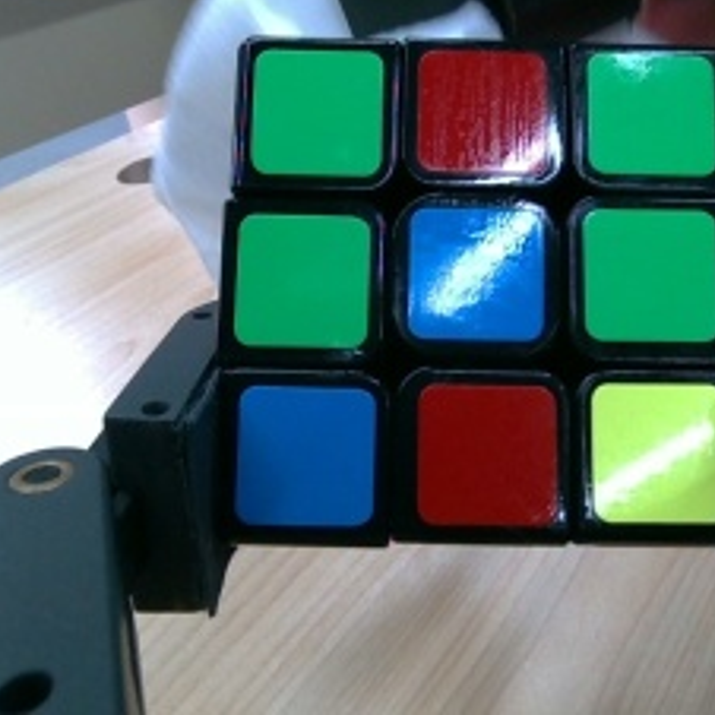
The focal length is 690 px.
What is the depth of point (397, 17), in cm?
11.8
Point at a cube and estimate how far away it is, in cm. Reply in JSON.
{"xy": [482, 289], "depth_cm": 8.2}
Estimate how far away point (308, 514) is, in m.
0.081
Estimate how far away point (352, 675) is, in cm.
17.5
